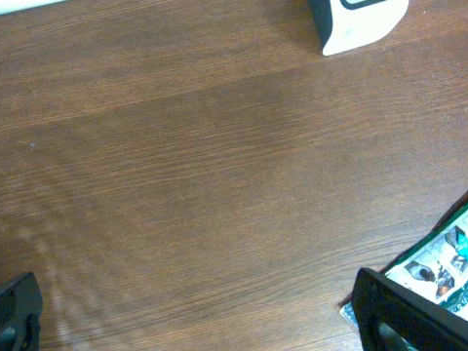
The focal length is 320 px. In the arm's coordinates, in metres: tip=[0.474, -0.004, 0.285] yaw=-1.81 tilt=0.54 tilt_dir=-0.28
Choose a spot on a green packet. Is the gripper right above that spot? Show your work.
Green packet: at (449, 268)
Spot straight below the gripper: (192, 222)
Error right in the image ~ 0.317 m
Error up in the image ~ -0.054 m
Image right, in the arm's axes = (cos(yaw), sin(yaw)) = (cos(-1.81), sin(-1.81)) = (-0.237, -0.972)
Image up, in the arm's axes = (-sin(yaw), cos(yaw)) = (0.972, -0.237)
Move = error right * image right + error up * image up = 0.317 * (-0.237, -0.972) + (-0.054) * (0.972, -0.237) = (-0.128, -0.295) m
New position = tip + move = (0.474, -0.004) + (-0.128, -0.295) = (0.346, -0.299) m
Length of the move = sqrt((-0.128)**2 + (-0.295)**2) = 0.322 m
Lined up (within 0.02 m)? 0.322 >= 0.02, so no
